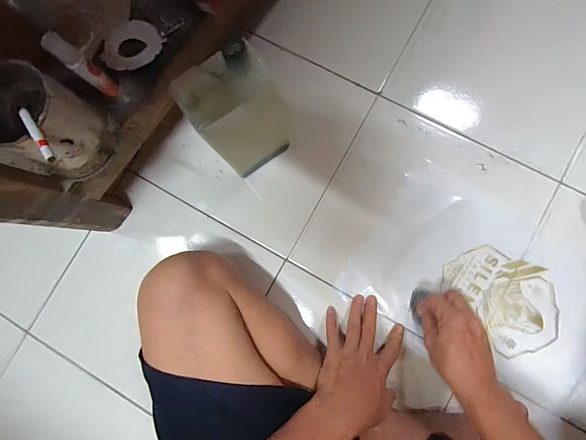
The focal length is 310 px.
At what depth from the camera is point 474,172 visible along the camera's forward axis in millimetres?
467

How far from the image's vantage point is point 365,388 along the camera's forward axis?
0.363 meters

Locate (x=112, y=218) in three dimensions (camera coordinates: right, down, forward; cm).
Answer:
(-27.1, -0.2, 46.0)

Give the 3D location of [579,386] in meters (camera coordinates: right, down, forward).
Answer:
(0.395, 0.229, 0.422)

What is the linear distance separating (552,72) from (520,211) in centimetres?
28.1

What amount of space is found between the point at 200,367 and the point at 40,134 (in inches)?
10.76

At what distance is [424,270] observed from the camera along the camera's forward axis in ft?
1.509

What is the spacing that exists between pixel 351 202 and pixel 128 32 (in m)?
0.375

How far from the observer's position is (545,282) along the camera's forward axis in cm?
43.6

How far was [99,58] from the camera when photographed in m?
0.378

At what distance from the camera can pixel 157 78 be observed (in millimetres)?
381

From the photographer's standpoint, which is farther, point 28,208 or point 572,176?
point 572,176

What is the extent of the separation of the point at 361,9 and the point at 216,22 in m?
0.365

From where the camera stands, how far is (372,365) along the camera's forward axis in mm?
388

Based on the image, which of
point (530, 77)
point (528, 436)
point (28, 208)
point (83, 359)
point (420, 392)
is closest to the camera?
point (528, 436)

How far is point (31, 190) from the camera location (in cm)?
32.4

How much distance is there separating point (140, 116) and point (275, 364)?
1.164ft

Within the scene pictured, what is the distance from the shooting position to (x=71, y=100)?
1.005 feet

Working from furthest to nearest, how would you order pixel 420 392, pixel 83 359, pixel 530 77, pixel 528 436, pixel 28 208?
pixel 530 77, pixel 83 359, pixel 420 392, pixel 28 208, pixel 528 436

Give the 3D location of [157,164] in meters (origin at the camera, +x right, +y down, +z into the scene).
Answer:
(-0.223, -0.090, 0.504)

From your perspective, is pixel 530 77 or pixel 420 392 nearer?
pixel 420 392

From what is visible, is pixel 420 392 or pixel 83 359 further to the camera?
pixel 83 359

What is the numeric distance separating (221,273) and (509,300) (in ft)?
1.329
